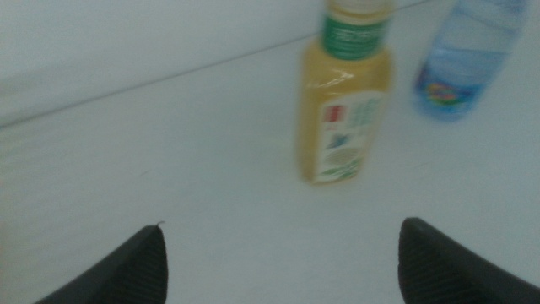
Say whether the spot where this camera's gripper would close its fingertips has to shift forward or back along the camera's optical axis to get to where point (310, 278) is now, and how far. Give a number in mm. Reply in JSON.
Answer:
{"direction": "forward", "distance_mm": 193}

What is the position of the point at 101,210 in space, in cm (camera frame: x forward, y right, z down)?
(35.6, -15.6, 5.4)

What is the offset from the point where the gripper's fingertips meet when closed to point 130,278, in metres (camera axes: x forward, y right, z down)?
(-0.027, -0.037, -0.001)

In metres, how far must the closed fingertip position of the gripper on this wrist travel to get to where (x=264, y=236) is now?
0.218

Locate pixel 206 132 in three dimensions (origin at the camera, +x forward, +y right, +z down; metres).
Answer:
(0.399, -0.066, -0.021)

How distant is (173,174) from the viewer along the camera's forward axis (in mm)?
373

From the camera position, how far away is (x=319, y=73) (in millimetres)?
251

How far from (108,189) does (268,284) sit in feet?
0.587

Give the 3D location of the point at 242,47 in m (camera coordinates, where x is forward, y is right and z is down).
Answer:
(0.462, -0.033, -0.126)

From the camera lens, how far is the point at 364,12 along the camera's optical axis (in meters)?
0.209

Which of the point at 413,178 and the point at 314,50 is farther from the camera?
the point at 413,178

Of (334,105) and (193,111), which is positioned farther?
(193,111)

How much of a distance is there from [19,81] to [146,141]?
145 millimetres

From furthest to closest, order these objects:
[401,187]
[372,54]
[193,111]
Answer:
[193,111]
[401,187]
[372,54]

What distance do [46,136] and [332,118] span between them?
31.6cm

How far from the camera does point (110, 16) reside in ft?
1.224

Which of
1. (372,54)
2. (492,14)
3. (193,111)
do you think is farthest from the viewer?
(193,111)

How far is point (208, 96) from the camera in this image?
1.399ft

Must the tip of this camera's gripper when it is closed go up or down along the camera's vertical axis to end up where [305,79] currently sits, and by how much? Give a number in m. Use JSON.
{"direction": "up", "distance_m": 0.080}

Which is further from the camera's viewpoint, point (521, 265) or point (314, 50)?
point (521, 265)

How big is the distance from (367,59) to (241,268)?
195mm

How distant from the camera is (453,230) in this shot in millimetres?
329

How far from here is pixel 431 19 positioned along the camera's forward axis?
18.55 inches

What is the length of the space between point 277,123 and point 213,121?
6.9cm

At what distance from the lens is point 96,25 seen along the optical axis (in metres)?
0.376

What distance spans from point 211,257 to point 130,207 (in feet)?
0.307

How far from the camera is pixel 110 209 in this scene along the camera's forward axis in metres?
0.357
